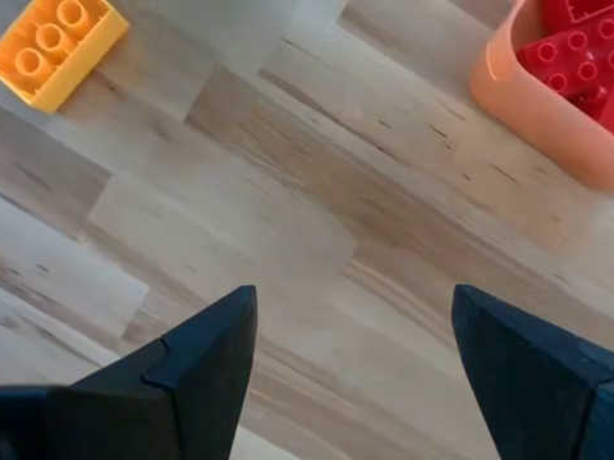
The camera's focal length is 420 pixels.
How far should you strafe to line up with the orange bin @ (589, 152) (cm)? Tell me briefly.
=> Close to 11.2 centimetres to the right.
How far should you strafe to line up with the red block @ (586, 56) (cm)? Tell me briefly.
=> Close to 12.4 centimetres to the right.
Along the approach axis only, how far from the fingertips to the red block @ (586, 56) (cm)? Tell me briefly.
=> It's 13.1 centimetres.
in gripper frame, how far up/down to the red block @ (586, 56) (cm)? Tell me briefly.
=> You'd move 6.5 centimetres up.
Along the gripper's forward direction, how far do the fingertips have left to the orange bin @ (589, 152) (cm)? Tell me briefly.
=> Approximately 9.4 centimetres.
